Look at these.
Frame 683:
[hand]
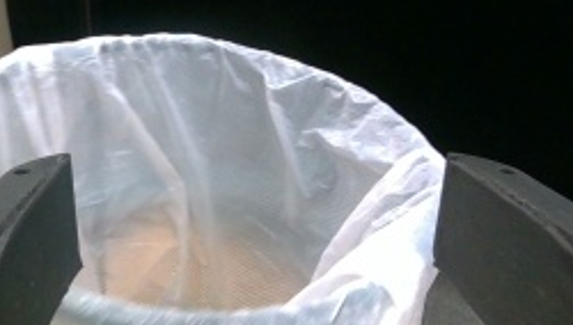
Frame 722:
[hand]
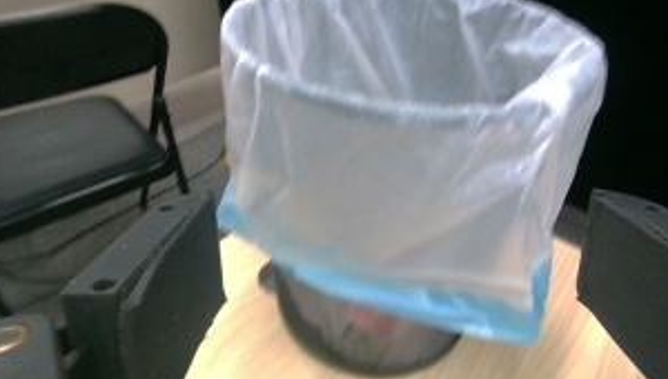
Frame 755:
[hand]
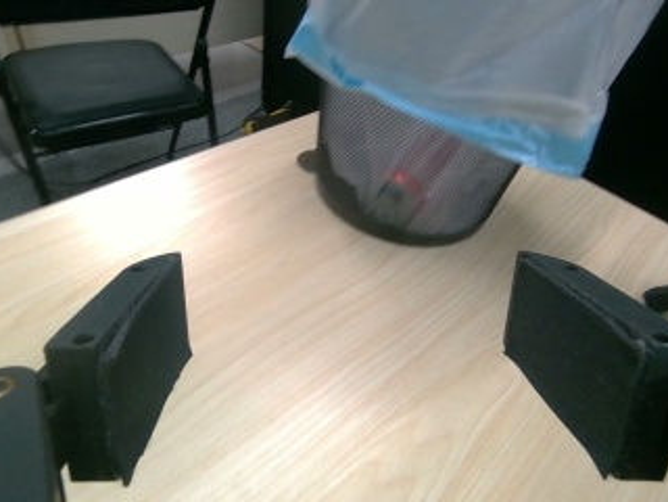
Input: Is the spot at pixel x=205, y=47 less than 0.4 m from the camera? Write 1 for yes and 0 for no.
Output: 0
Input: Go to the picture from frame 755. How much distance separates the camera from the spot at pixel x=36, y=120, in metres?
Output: 0.889 m
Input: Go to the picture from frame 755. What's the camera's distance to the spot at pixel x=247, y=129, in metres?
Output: 1.734 m
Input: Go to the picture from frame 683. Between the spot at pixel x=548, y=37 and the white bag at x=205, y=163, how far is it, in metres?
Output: 0.855 m
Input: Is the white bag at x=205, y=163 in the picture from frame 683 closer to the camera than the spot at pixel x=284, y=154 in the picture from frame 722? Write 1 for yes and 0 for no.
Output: 0
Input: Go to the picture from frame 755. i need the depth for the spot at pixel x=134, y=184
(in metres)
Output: 0.424 m
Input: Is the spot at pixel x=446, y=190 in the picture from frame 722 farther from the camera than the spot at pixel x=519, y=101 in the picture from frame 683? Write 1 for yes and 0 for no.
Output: 0
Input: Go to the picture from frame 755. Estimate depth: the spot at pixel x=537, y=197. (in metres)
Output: 0.517 m
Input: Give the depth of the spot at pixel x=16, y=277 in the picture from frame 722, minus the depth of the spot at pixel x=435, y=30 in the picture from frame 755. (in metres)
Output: 1.016 m
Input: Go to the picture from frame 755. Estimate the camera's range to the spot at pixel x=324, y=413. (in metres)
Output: 0.299 m
